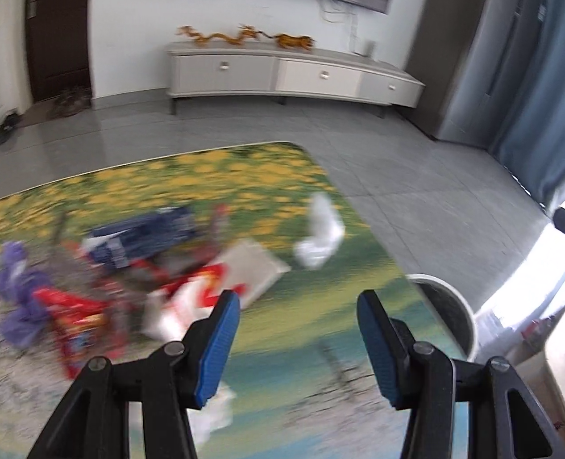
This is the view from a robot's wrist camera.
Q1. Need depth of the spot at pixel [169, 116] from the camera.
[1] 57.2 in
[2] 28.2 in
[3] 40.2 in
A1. [1] 57.2 in

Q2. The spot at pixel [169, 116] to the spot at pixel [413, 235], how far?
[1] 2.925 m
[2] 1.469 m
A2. [2] 1.469 m

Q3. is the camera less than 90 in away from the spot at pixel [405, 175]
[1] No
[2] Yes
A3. [2] Yes

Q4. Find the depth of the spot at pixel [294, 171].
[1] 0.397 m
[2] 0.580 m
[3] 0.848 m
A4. [1] 0.397 m

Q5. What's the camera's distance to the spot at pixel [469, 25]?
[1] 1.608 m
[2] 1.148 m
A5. [2] 1.148 m

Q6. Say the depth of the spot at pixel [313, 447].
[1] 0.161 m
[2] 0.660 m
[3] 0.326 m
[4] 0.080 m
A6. [1] 0.161 m

